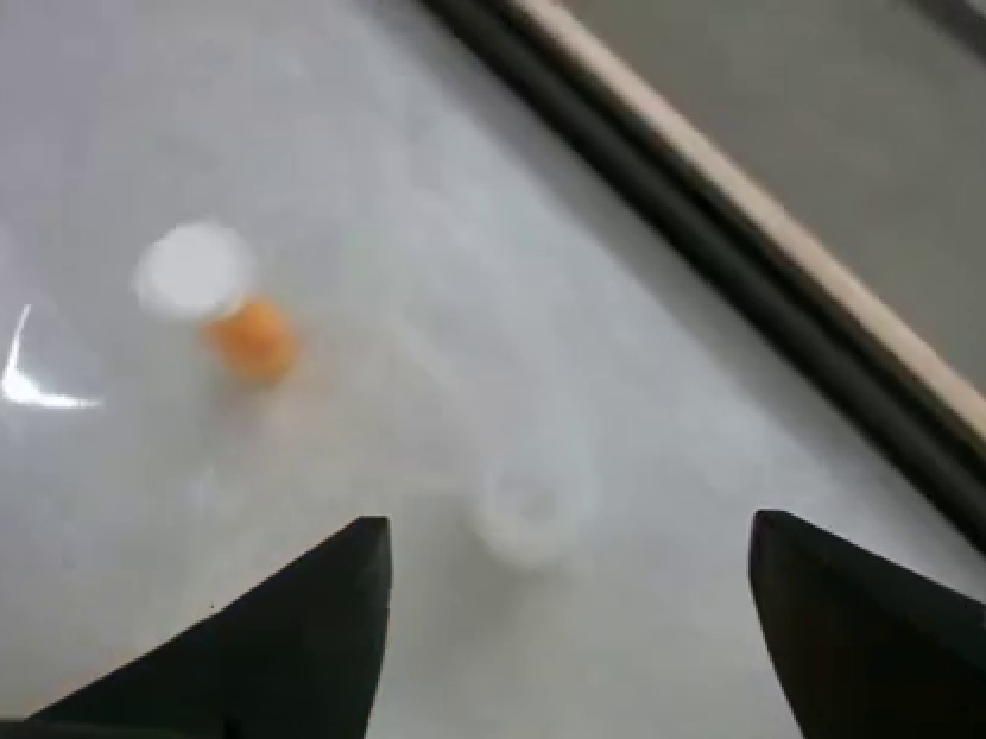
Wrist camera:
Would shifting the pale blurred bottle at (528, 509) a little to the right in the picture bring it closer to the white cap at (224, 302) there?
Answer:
no
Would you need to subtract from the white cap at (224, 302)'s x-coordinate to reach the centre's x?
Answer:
no
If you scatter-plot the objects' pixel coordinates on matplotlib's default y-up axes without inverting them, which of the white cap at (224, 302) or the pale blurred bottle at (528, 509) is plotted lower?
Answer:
the white cap
